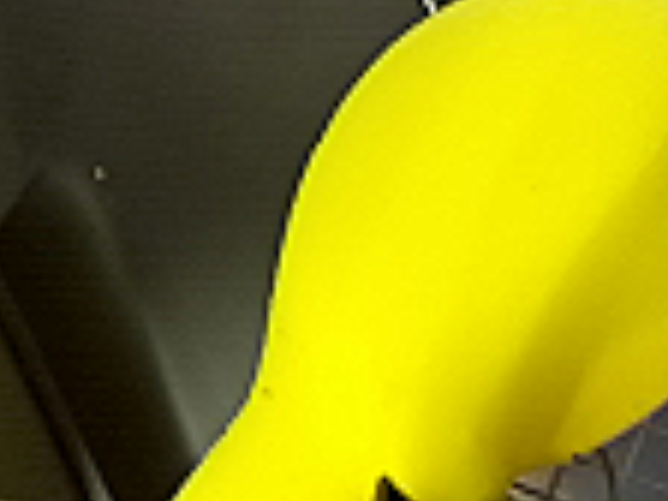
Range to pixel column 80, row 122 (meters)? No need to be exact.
0.28 m
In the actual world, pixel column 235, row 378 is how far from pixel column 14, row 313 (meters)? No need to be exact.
0.11 m
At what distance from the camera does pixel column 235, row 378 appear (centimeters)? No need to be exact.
26 cm
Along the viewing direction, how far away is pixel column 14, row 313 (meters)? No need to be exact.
0.24 m
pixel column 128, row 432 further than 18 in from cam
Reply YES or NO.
NO
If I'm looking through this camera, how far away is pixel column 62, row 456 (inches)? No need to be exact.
9 in
